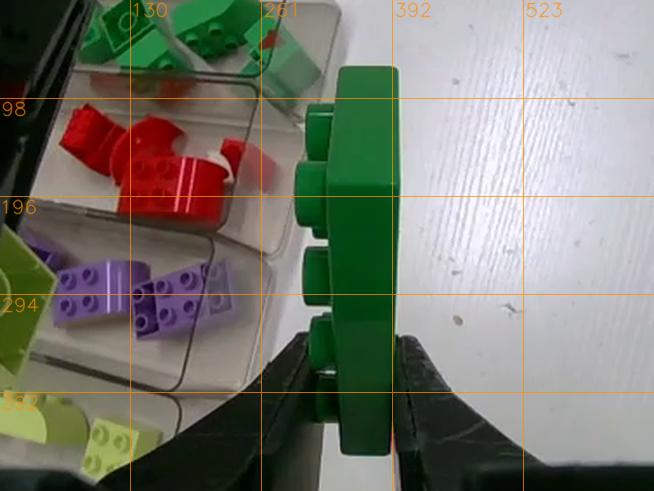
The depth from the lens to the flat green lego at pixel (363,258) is 10.0 centimetres.
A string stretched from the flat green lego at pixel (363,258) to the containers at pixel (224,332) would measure 29.8 centimetres.
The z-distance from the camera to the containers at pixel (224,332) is 38.7 centimetres.
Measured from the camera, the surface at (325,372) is 12.4 centimetres away.
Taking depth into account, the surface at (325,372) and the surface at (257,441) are 3.8 centimetres apart.
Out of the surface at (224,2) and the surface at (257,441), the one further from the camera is the surface at (224,2).
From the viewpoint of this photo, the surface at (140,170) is 38.3 centimetres away.
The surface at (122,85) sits 40.7 centimetres from the camera.
